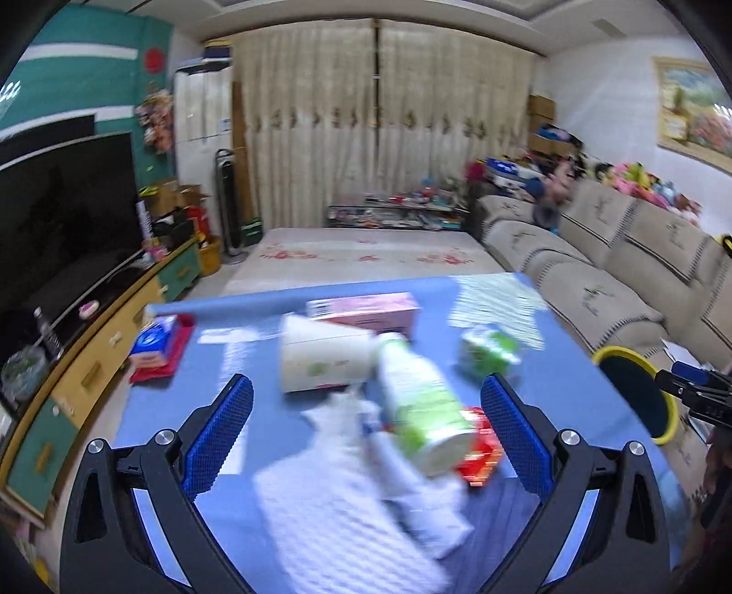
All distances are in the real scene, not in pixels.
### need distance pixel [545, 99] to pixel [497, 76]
roughly 53 cm

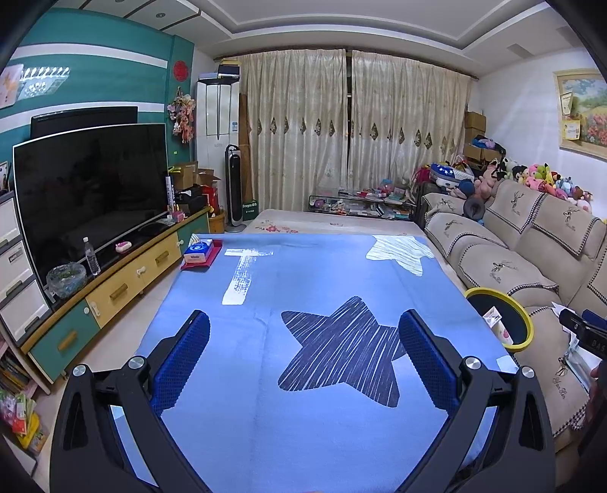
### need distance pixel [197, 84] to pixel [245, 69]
roughly 78 cm

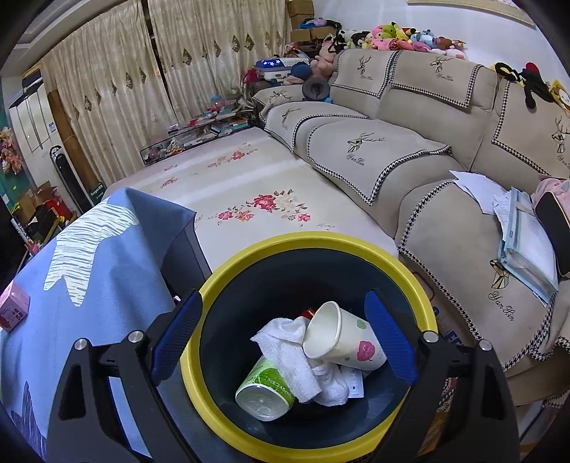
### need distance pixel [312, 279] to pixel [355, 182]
roughly 70 cm

